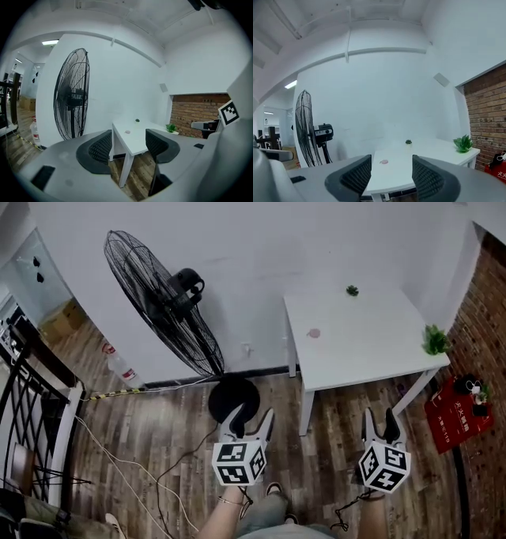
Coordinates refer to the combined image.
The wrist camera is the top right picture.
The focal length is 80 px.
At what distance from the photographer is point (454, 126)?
2.494 feet

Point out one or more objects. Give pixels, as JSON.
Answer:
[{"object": "red box", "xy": [505, 172]}]

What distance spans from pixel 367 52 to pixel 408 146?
1.352m

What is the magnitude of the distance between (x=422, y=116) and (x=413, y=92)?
327 mm

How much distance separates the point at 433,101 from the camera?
0.928 metres

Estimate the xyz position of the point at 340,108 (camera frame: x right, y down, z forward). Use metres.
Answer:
(-0.474, 0.078, 0.949)

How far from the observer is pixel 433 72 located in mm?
1004

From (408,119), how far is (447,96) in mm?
683

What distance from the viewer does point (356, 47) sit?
1.120m

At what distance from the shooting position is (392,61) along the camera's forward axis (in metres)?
1.097

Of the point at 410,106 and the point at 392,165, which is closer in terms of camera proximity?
the point at 392,165

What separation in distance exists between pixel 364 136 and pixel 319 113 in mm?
660

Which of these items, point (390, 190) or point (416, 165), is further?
point (390, 190)

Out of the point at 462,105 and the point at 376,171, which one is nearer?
the point at 376,171

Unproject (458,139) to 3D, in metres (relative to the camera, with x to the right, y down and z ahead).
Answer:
(0.604, 0.279, 0.393)

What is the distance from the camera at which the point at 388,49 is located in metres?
1.130

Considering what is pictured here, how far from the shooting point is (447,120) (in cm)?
84.6

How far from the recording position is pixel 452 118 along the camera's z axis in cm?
80.1
